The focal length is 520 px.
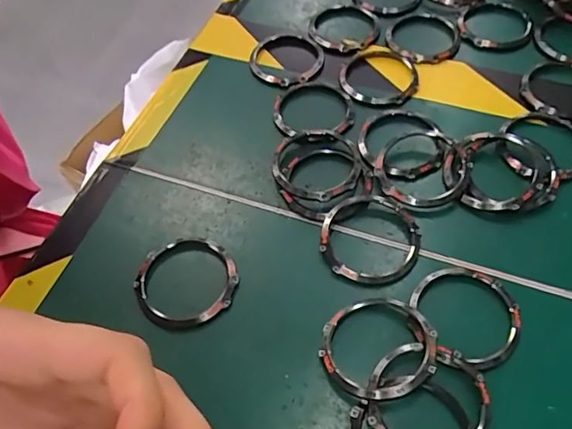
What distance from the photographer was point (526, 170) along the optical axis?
0.890 feet

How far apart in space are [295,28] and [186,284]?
0.658ft

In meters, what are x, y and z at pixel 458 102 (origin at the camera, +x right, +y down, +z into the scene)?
(0.103, -0.067, 0.308)

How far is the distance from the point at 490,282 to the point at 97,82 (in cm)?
177.3

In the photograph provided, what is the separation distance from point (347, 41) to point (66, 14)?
6.004 ft

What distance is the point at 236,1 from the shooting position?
370 mm

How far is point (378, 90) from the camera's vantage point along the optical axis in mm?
314

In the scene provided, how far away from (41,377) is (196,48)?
245 mm

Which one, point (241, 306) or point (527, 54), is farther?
point (527, 54)

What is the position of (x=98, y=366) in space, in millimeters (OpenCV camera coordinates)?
(-61, 50, 170)

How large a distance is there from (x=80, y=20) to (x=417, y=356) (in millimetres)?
1994

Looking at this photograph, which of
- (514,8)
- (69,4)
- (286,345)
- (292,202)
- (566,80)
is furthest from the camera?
(69,4)

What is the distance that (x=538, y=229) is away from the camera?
25.5 centimetres

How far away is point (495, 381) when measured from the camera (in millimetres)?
215

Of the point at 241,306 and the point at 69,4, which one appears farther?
the point at 69,4

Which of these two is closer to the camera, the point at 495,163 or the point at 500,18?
the point at 495,163

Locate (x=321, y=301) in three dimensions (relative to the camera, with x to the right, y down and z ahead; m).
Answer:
(0.016, 0.040, 0.240)

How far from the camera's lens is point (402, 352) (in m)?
0.218

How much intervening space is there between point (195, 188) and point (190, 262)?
1.81 inches

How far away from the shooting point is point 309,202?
267 mm

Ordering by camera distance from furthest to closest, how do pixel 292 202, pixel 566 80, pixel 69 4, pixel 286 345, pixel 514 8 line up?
pixel 69 4, pixel 514 8, pixel 566 80, pixel 292 202, pixel 286 345

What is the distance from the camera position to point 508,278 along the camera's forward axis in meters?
0.241

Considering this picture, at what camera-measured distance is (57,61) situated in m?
1.788
